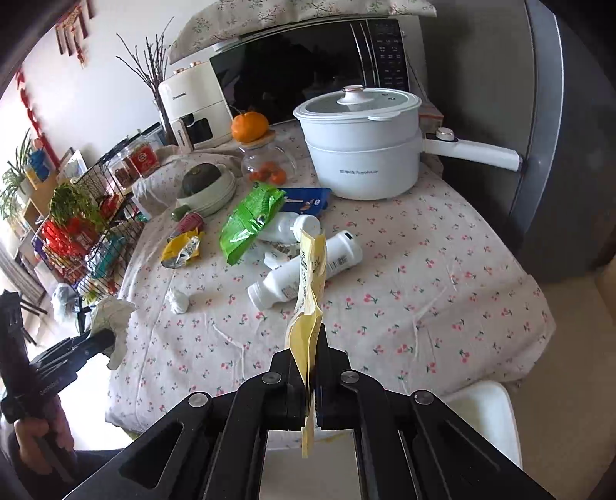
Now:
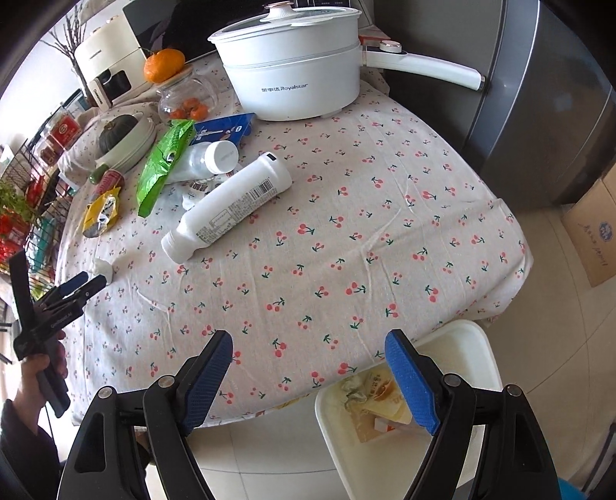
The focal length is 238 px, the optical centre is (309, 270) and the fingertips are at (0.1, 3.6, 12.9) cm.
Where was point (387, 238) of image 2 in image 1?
[433, 310]
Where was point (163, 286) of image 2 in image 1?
[240, 326]
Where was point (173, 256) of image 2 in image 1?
[258, 305]
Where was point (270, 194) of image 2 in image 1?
[344, 266]
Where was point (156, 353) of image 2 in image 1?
[224, 379]
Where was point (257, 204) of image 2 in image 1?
[333, 273]
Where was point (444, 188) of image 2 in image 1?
[483, 268]
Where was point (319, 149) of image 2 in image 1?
[384, 229]
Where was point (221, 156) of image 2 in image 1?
[308, 229]
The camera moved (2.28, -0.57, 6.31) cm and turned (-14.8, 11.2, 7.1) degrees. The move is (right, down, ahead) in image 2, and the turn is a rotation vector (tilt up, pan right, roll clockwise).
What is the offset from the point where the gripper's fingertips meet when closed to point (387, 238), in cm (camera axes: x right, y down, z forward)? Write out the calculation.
Match in image 1: (433, 310)
Lens distortion: too large to triangulate
Estimated depth ~ 22.5 cm
Right of the camera ~ 7.7 cm
Down from the camera ~ -3.2 cm
Offset = (right, down, depth) - fingertips = (7.7, -3.2, 22.5) - (0.1, 3.6, 12.9) = (7.6, -6.8, 9.6) cm
Between the fingers? no
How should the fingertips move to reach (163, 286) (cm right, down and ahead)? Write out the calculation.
Match in image 1: (240, 326)
Lens distortion: too large to triangulate
Estimated depth ~ 25.1 cm
Right of the camera ~ -17.9 cm
Down from the camera ~ 1.9 cm
Offset = (right, down, depth) - fingertips = (-17.9, 1.9, 25.1) - (0.1, 3.6, 12.9) = (-18.0, -1.7, 12.2) cm
Between the fingers? no
